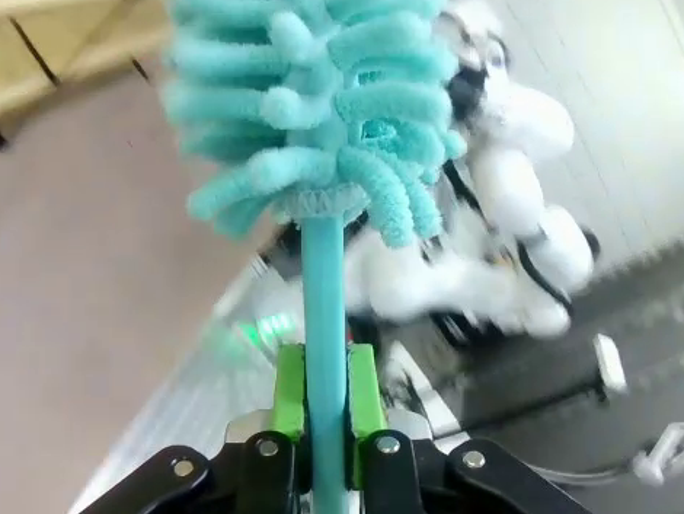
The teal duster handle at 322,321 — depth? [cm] 12cm
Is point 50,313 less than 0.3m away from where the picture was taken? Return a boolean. False
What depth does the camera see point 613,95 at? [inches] 123in
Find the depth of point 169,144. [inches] 37in
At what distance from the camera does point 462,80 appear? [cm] 68cm
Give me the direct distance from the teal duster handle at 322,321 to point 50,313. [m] 0.62m
